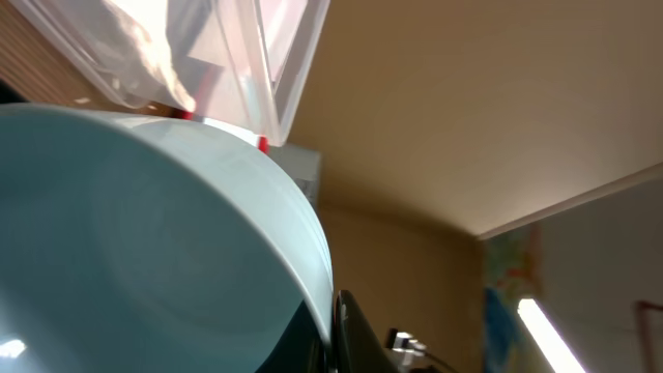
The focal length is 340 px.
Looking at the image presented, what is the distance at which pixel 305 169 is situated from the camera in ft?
2.02

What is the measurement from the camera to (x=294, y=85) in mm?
220

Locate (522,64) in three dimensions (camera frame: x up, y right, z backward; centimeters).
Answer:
(18.1, 28.1, -49.2)

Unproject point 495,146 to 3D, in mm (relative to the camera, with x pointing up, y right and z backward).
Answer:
(79, 316, -646)

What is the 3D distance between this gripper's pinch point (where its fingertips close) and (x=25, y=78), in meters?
0.17

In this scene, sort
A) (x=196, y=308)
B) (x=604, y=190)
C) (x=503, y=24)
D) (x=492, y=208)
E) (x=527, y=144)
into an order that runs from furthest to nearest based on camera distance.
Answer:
(x=492, y=208)
(x=604, y=190)
(x=527, y=144)
(x=503, y=24)
(x=196, y=308)

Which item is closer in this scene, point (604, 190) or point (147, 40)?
point (147, 40)

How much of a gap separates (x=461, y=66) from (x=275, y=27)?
0.38 m

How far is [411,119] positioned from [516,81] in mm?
182

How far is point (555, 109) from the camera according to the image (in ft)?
1.79

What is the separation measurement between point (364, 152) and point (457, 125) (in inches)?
8.25

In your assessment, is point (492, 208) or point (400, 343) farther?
point (492, 208)

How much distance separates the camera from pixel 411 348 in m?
0.64

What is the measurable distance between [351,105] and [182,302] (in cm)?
53.9

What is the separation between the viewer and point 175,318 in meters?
0.15

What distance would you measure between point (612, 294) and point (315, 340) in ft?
7.36

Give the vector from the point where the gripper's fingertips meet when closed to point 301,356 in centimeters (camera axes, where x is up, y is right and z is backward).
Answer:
(0.4, -0.4, 3.6)

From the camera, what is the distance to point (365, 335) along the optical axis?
67mm

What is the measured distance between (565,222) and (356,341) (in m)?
2.26

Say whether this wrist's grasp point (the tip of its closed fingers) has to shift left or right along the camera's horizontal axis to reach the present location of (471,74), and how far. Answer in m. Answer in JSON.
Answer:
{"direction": "right", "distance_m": 0.220}

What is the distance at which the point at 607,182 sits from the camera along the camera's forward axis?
666 mm

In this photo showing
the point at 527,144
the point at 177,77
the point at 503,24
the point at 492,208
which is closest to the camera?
the point at 177,77

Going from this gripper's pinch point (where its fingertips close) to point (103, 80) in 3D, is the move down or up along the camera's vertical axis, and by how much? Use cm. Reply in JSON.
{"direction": "up", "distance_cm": 9.5}

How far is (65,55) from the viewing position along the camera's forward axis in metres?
0.16

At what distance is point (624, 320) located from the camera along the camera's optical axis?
1.64m

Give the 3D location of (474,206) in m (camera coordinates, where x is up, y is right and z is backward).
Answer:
(-0.048, 0.360, -0.844)

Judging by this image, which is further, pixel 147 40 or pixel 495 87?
pixel 495 87
